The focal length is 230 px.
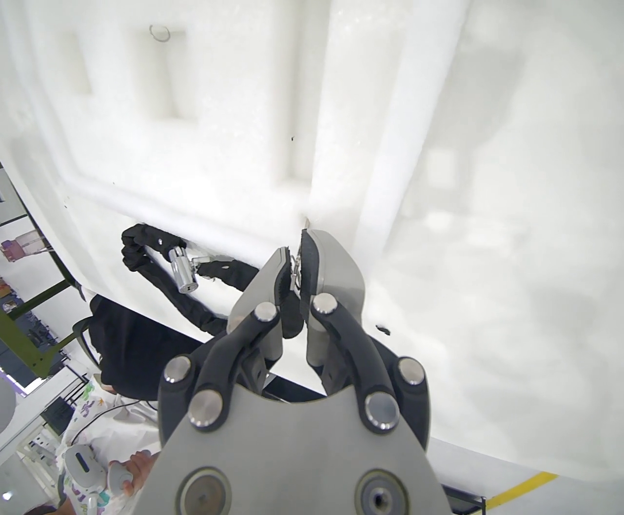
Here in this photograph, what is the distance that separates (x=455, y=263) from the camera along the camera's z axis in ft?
0.511

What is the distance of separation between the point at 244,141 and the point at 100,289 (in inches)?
21.74

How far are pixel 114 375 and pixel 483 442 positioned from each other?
0.655 metres

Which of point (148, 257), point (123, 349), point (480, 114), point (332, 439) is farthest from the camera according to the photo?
point (123, 349)

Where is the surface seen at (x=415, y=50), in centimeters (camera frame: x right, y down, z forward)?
(4.3, -7.6, 8.4)

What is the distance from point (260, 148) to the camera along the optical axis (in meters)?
0.134

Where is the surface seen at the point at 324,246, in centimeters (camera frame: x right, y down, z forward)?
(0.8, -0.1, 10.2)

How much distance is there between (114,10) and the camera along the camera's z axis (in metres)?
0.117

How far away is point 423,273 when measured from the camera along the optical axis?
171 millimetres

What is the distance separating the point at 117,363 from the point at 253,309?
57.9 cm

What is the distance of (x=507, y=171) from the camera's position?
0.380 ft

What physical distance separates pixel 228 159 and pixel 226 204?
1.32 inches

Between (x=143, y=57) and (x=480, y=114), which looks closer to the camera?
(x=480, y=114)

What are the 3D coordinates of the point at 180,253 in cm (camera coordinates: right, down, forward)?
(-13.1, 0.6, 24.3)

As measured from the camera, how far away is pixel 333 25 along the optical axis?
3.51 inches

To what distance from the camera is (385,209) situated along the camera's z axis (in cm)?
12.1

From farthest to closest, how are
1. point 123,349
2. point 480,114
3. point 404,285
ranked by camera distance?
point 123,349, point 404,285, point 480,114

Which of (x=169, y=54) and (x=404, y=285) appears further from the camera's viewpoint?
(x=404, y=285)

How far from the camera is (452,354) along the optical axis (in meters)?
0.202

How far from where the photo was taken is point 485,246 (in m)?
0.141

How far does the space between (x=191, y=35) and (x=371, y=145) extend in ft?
0.360

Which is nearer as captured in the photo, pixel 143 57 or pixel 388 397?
pixel 388 397

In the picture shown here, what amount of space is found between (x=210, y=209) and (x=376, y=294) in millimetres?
153
